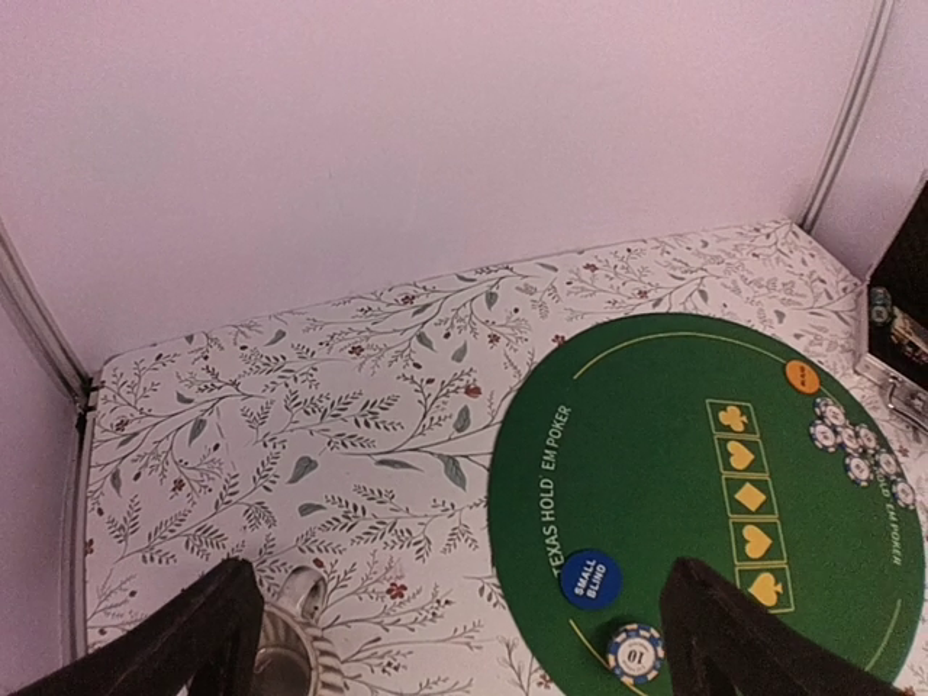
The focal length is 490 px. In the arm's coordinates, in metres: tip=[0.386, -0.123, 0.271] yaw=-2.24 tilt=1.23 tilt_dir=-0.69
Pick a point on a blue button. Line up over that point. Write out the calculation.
Blue button: pixel (590, 576)
Spot straight below the gripper: (440, 690)
Gap right in the image ≈ 0.112 m
Gap up in the image ≈ 0.083 m
Image right, in the arm's axes = (cos(yaw), sin(yaw)) = (cos(-2.24), sin(-2.24)) = (-0.620, -0.784)
Image up, in the arm's axes = (-sin(yaw), cos(yaw)) = (0.784, -0.620)
Move = gap right × image right + gap up × image up = 0.112 × (-0.620, -0.784) + 0.083 × (0.784, -0.620) = (-0.004, -0.139) m
Target = tip + move = (0.386, -0.123) + (-0.004, -0.139) = (0.382, -0.262) m
Length of the move = √((-0.004)² + (-0.139)²) = 0.139 m
Lined up before the move (within 0.02 m)? 0.139 ≥ 0.02, so no
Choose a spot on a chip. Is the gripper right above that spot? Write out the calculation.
Chip: pixel (635, 648)
Spot straight below the gripper: (440, 690)
Gap right in the image ≈ 0.133 m
Gap up in the image ≈ 0.019 m
Image right, in the arm's axes = (cos(yaw), sin(yaw)) = (cos(-2.24), sin(-2.24)) = (-0.620, -0.784)
Image up, in the arm's axes = (-sin(yaw), cos(yaw)) = (0.784, -0.620)
Move = gap right × image right + gap up × image up = 0.133 × (-0.620, -0.784) + 0.019 × (0.784, -0.620) = (-0.068, -0.116) m
Target = tip + move = (0.386, -0.123) + (-0.068, -0.116) = (0.318, -0.239) m
Length of the move = √((-0.068)² + (-0.116)²) = 0.134 m
Lined up (within 0.02 m)? 0.134 ≥ 0.02, so no
